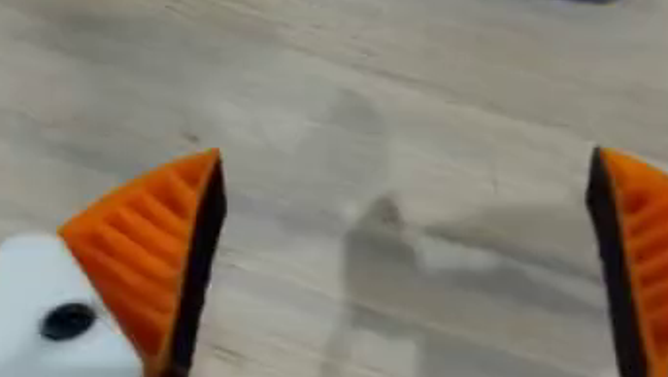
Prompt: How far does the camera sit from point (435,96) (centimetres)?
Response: 46.5

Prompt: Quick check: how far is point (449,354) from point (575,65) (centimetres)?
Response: 20.6

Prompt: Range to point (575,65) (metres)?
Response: 0.455

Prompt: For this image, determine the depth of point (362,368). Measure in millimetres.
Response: 466

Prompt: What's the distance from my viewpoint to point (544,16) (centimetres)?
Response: 45.8

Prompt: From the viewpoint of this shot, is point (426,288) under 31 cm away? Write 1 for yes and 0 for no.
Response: 0

